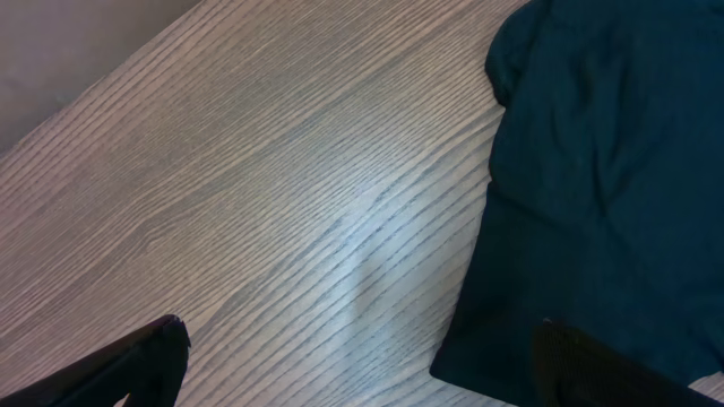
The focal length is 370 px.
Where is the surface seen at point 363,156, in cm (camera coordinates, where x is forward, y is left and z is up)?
(30.8, -0.4, 3.8)

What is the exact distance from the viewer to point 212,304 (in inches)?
12.22

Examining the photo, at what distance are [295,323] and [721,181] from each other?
1.066 ft

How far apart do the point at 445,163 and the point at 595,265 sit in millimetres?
131

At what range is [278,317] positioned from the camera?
0.300 meters

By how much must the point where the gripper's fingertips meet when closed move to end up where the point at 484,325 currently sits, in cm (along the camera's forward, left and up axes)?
(17.5, -9.3, -5.6)

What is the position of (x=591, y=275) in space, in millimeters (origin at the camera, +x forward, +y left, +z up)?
(260, -166, -52)

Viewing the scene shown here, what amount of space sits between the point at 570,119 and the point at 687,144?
7.9 cm

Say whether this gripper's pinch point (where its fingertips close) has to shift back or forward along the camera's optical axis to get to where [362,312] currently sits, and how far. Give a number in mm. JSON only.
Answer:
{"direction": "forward", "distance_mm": 196}

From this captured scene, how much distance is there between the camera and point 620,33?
0.898 feet

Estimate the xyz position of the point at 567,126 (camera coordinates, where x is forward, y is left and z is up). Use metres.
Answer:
(0.270, -0.155, 0.056)

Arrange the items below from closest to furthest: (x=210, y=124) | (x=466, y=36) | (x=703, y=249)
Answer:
(x=703, y=249) → (x=466, y=36) → (x=210, y=124)

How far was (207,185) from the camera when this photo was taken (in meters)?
0.327

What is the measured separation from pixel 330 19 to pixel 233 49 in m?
0.095

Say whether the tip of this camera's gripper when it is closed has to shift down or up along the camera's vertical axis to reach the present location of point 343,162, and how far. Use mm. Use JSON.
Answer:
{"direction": "up", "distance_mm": 69}

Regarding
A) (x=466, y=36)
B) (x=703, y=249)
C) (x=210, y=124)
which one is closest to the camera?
(x=703, y=249)

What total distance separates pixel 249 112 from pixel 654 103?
320mm

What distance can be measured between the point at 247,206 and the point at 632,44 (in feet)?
1.076

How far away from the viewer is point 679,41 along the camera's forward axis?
0.266 m

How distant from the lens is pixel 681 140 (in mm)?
257

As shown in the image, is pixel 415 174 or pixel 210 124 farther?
pixel 210 124

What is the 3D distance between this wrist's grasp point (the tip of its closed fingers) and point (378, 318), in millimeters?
202

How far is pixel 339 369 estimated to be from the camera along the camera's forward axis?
287mm

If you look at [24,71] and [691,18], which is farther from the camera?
[24,71]

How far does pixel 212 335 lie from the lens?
30.7 cm

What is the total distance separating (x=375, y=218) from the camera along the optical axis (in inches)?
11.79
